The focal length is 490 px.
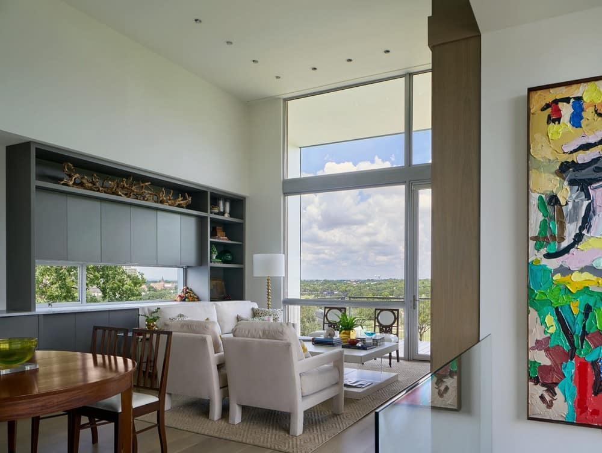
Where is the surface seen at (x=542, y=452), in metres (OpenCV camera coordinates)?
(1.31, 1.23, 2.67)

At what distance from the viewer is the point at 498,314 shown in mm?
2842

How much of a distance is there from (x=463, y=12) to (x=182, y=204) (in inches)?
193

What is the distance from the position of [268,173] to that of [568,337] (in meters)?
5.90

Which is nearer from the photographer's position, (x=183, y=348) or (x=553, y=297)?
(x=553, y=297)

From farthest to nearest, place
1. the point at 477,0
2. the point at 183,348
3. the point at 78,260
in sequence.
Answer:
the point at 78,260 → the point at 183,348 → the point at 477,0

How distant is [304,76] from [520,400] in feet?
18.1

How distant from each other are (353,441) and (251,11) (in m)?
4.33

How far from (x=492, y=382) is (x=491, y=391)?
0.05 m

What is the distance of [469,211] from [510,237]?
0.92 feet

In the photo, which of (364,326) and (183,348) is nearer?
(183,348)

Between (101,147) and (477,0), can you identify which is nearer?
(477,0)

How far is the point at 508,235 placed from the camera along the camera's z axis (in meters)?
2.85

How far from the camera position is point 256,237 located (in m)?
8.02

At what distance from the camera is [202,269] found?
7246 mm

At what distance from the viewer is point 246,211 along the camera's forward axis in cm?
812

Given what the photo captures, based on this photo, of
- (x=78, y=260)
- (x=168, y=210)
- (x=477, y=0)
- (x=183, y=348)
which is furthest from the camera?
(x=168, y=210)

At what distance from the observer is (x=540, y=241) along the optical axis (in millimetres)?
2699

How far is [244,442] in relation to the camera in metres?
3.51

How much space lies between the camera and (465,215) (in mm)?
2998

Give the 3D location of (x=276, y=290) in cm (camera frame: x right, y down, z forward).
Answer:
(-40, 102, 785)

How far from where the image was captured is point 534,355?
2682mm

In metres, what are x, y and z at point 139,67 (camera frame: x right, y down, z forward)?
(-1.99, -1.96, 6.07)
